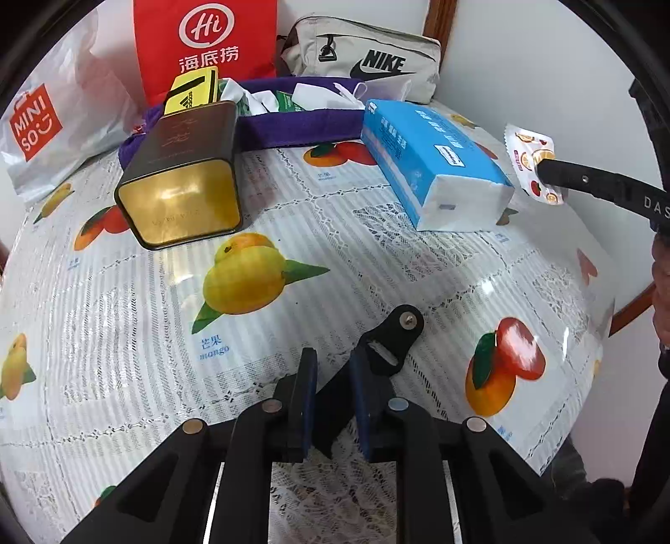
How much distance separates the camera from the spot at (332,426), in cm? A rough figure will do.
~11 centimetres
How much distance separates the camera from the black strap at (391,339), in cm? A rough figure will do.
~14 centimetres
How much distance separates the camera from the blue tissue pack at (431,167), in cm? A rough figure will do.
~15 centimetres
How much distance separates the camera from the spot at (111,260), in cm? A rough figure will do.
~14 centimetres
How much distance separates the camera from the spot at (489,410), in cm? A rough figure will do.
~12 centimetres
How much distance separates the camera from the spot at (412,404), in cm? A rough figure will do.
~7 centimetres
